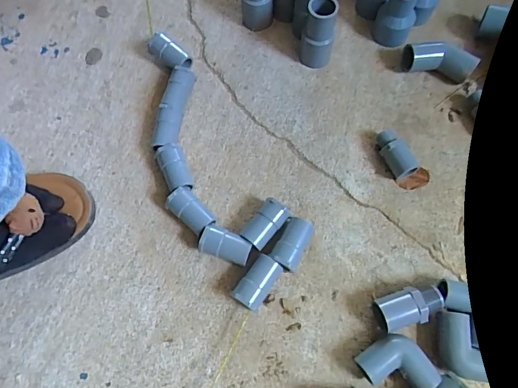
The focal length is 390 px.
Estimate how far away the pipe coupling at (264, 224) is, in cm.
41.1
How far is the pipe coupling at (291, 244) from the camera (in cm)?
40.3
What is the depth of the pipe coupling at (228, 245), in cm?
40.6
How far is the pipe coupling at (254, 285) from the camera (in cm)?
39.0
